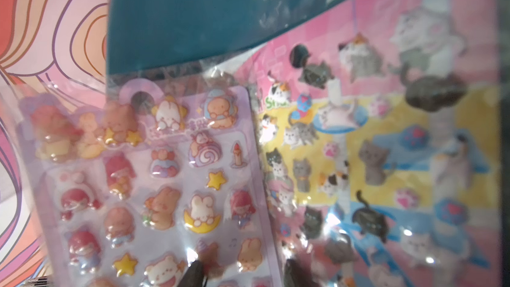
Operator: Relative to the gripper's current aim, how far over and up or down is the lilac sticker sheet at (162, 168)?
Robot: left 4.0cm, then up 3.7cm
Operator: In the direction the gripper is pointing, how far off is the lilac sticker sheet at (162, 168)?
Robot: 2.5cm
